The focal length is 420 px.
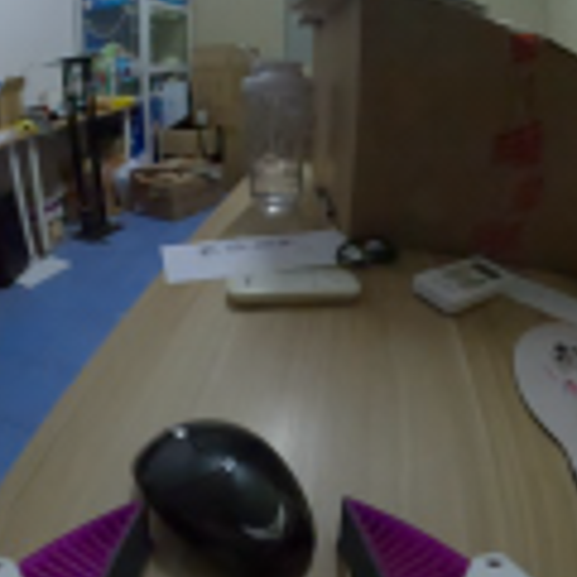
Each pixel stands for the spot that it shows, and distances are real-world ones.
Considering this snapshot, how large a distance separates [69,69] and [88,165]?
646 mm

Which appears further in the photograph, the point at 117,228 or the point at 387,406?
the point at 117,228

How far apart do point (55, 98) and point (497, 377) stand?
11.211ft

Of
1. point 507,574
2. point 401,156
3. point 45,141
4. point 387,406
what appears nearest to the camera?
point 507,574

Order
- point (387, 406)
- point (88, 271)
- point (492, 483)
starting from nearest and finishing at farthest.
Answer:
point (492, 483) → point (387, 406) → point (88, 271)

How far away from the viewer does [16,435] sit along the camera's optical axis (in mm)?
1007

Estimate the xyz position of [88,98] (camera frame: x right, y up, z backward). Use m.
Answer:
(-1.159, 1.209, -2.177)

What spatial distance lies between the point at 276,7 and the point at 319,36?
3.369 metres

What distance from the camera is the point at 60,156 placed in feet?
8.372

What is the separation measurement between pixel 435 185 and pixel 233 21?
149.48 inches

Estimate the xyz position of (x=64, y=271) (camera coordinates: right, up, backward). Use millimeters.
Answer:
(-1122, 113, -1925)

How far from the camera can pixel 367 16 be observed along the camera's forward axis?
0.374 meters

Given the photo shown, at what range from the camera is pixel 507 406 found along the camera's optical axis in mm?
274

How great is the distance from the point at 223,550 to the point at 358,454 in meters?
0.102

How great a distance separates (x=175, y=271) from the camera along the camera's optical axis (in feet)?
1.379

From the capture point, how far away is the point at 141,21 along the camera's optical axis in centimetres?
266.3

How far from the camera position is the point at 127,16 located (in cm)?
273.0

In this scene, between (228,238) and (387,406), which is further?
(228,238)

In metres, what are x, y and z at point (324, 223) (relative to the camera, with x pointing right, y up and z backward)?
(0.050, 0.089, -0.570)

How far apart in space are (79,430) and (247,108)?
18.08 inches

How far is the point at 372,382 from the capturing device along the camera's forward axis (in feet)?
0.952

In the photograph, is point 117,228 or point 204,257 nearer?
point 204,257

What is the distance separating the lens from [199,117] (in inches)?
120.57
